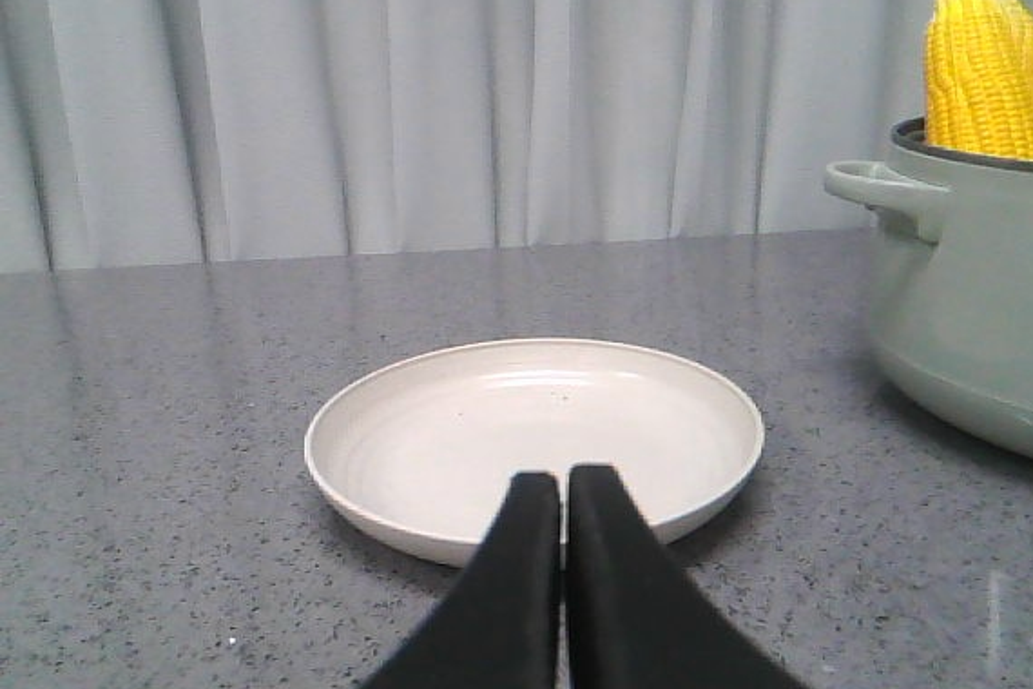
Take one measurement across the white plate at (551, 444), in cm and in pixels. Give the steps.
Physical size: about 19.1 cm
Opposite edges: (311, 472), (761, 420)
Apparent size = sqrt((761 - 311)^2 + (472 - 420)^2) = 453 px
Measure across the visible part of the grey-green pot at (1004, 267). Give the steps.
Physical size: about 12.0 cm
Opposite edges: (968, 430), (1029, 161)
Apparent size = sqrt((1029 - 968)^2 + (430 - 161)^2) = 276 px
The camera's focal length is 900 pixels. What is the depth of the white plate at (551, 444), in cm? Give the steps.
Distance from the camera = focal length * physical size / apparent size = 900 * 19.1 / 453 = 37.9 cm
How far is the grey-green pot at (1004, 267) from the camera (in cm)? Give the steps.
Distance from the camera = focal length * physical size / apparent size = 900 * 12.0 / 276 = 39.1 cm
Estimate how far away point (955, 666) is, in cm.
28.5
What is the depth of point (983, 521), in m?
0.363
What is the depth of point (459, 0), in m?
0.742
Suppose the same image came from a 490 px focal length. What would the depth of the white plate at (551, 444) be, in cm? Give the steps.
Distance from the camera = focal length * physical size / apparent size = 490 * 19.1 / 453 = 20.7 cm
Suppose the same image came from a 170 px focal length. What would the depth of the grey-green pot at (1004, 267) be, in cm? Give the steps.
Distance from the camera = focal length * physical size / apparent size = 170 * 12.0 / 276 = 7.4 cm
